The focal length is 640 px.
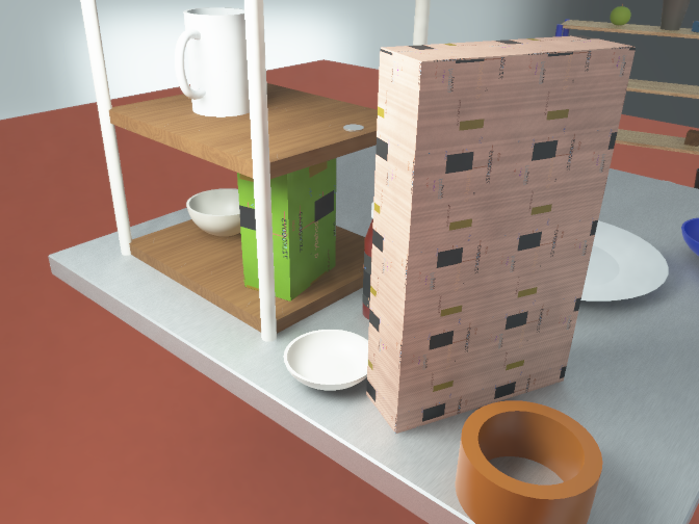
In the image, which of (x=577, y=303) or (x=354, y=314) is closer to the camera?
(x=577, y=303)

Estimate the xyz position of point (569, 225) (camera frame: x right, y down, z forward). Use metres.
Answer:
(0.180, -0.030, 0.528)

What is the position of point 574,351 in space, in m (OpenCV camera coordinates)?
(0.231, 0.092, 0.663)

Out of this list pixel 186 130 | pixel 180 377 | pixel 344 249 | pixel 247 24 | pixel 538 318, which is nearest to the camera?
pixel 247 24

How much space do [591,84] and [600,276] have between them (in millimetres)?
383

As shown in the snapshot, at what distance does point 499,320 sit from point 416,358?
81 mm

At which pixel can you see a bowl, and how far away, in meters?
(216,206), 0.892 meters

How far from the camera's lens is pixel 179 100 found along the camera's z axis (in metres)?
0.795

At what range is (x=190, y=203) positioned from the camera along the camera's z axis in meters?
0.855

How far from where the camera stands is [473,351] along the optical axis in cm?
54.6

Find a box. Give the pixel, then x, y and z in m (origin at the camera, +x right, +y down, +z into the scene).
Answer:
(292,228), at (-0.059, -0.035, 0.674)

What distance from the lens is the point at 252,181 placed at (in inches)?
26.21

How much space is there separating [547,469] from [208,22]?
548 millimetres

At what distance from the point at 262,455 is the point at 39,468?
1.852ft

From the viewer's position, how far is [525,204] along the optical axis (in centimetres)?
49.8

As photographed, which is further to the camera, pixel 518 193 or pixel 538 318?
pixel 538 318

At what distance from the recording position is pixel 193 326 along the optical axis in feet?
2.262

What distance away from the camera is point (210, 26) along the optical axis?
2.250 feet

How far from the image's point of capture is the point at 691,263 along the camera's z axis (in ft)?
2.771
